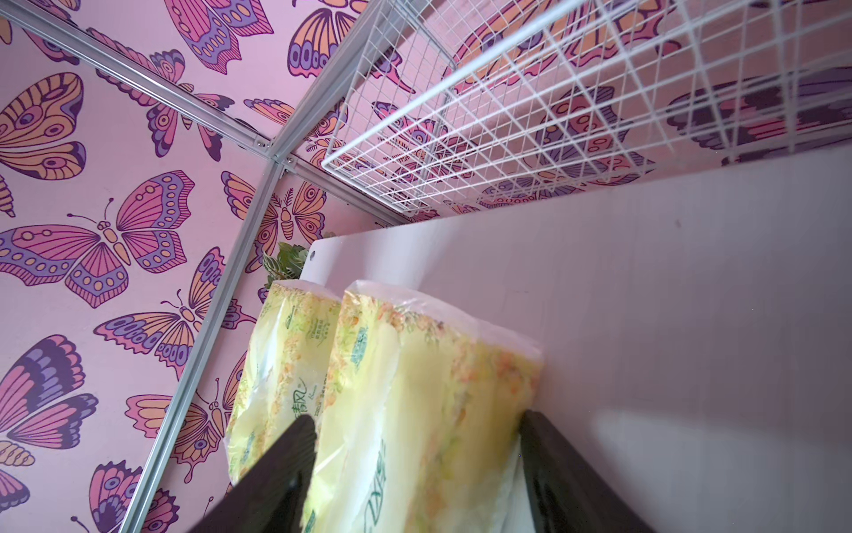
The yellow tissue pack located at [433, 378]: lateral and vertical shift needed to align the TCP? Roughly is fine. 0 cm right, 2 cm up
